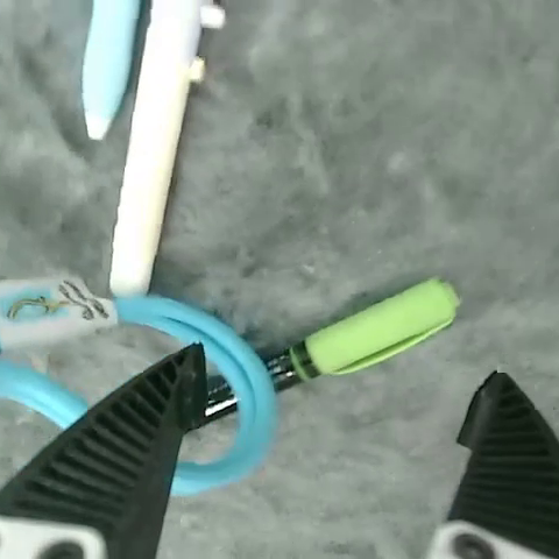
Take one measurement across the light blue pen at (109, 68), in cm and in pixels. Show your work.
Real size ~ 1.2 cm
Endpoints: (83, 64), (129, 72)
Size in pixels = sqrt((129 - 83)**2 + (72 - 64)**2) = 47 px
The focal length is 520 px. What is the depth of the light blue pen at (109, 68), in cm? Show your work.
Depth = focal length * real size / size in pixels = 520 * 1.2 / 47 = 13.3 cm
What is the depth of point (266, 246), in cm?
14.6
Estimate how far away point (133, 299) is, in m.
0.15
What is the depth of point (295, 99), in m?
0.13
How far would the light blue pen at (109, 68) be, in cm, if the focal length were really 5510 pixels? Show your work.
Depth = focal length * real size / size in pixels = 5510 * 1.2 / 47 = 140.7 cm
